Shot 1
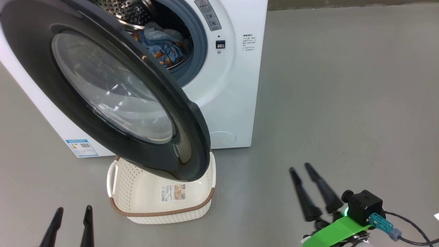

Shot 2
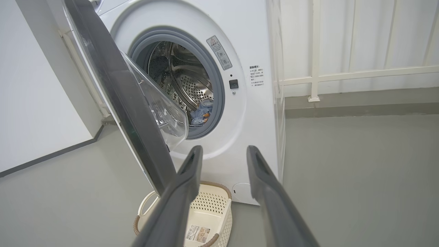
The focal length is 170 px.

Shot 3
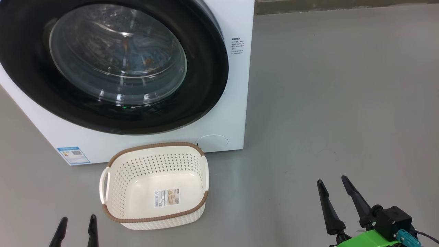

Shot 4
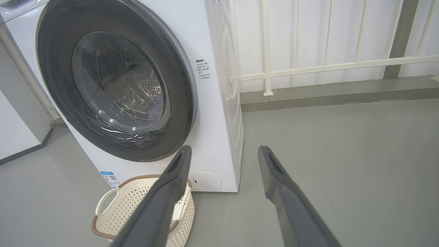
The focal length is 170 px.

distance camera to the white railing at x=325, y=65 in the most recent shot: 1013 millimetres
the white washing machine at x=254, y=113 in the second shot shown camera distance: 405 millimetres
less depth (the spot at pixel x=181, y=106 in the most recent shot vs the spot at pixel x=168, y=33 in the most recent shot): the spot at pixel x=168, y=33 in the most recent shot
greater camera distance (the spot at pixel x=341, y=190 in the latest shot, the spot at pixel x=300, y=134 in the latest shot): the spot at pixel x=300, y=134 in the latest shot
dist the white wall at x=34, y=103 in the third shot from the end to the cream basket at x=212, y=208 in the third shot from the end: 1649 millimetres
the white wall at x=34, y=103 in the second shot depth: 1263 millimetres
